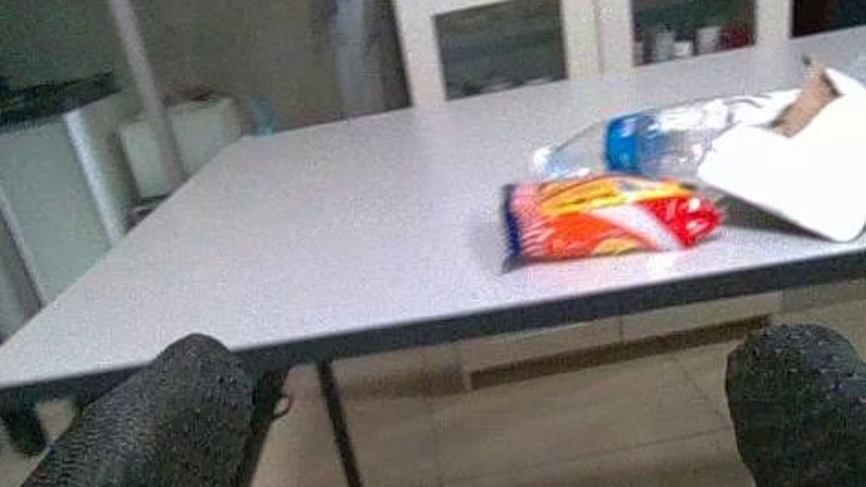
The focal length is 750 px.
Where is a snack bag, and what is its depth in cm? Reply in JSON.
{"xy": [611, 214], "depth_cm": 43.7}
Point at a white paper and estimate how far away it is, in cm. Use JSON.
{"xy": [828, 177], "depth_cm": 43.8}
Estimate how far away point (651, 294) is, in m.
0.402
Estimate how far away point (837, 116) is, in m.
0.504
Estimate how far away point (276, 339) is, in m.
0.415
